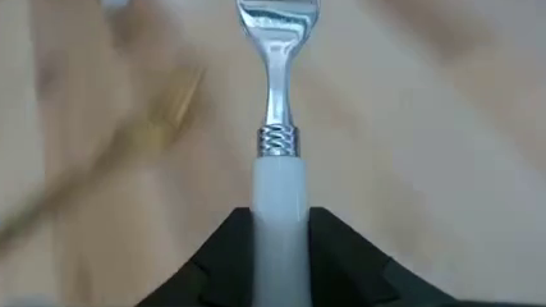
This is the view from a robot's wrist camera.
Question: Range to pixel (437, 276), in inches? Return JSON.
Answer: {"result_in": 5.5}

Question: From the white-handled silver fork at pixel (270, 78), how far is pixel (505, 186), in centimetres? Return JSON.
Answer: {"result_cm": 10.0}

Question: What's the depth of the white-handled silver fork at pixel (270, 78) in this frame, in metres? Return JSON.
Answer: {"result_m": 0.115}

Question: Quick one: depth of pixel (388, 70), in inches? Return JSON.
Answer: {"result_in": 7.7}

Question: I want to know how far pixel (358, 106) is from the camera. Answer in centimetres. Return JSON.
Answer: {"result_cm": 18.4}

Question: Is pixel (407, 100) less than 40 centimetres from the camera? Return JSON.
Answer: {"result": true}

